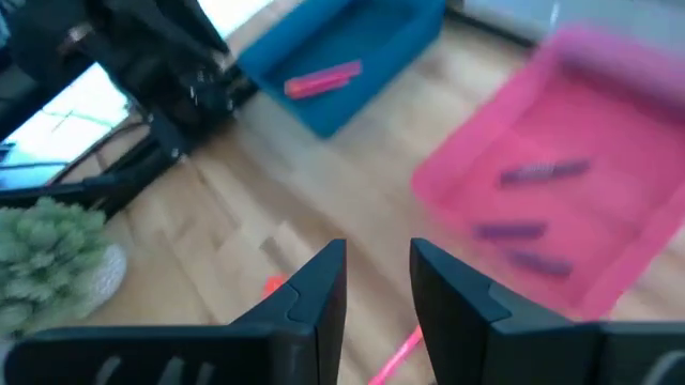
Along the gripper frame's vertical axis, how far is the pink pen at (410, 347) from where the gripper points? Roughly is fine. Write numbers in words.
Answer: Down by nineteen centimetres.
Would the pink pen at (410, 347) remain out ahead of the end effector after it moves 20 centimetres forward? Reply YES or NO.
Answer: NO.
Sideways move to line up with the pink pen at (410, 347), please. Roughly is fine. Write numbers in words.
Answer: Right by five centimetres.
